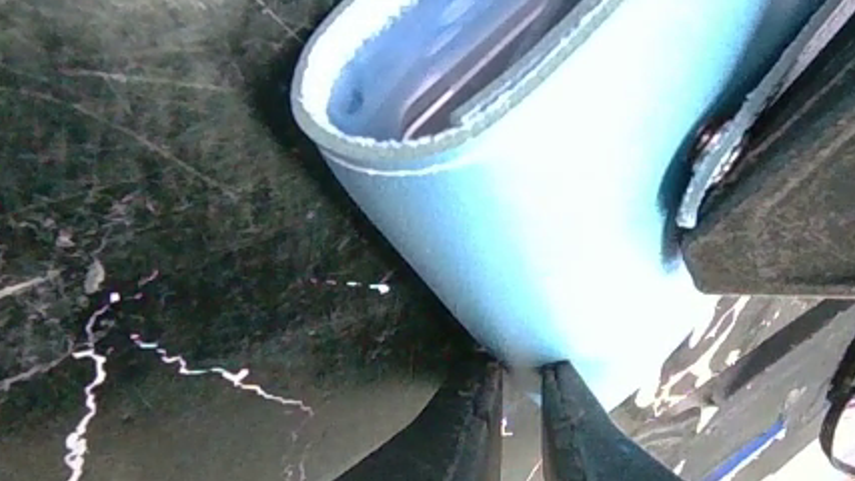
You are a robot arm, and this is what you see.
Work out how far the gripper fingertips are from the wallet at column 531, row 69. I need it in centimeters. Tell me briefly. 7.6 centimeters.
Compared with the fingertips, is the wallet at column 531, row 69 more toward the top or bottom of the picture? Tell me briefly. The wallet at column 531, row 69 is closer to the top edge than the fingertips.
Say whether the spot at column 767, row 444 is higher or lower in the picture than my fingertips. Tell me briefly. The spot at column 767, row 444 is lower in the picture.
